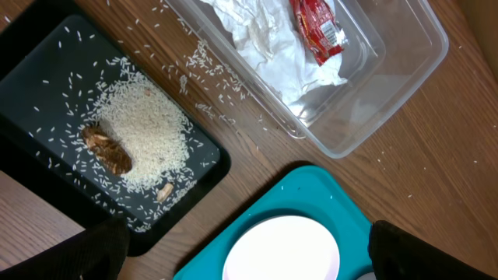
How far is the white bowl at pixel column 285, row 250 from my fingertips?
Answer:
0.335 meters
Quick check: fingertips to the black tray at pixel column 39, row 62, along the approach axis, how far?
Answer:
0.225 meters
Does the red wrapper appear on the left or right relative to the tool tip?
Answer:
right
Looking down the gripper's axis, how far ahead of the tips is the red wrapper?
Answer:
0.281 meters
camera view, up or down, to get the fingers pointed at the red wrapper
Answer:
up
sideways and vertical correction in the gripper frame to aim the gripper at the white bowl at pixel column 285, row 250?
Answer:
0.056 meters right, 0.256 meters down
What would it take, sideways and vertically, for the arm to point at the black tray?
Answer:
0.242 meters left, 0.027 meters up
